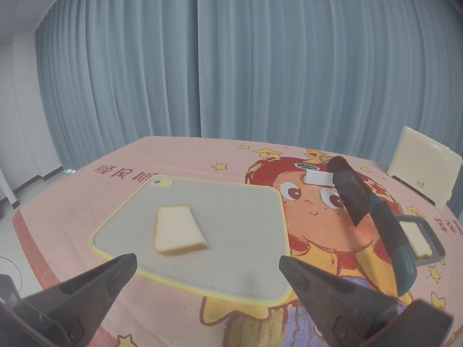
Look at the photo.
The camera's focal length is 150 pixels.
depth to the grey tray-like plate @ (239, 219): 20 centimetres.
the bread slice @ (178, 234) measured width: 5 centimetres.
the bread slice @ (178, 234) camera distance: 17 centimetres.
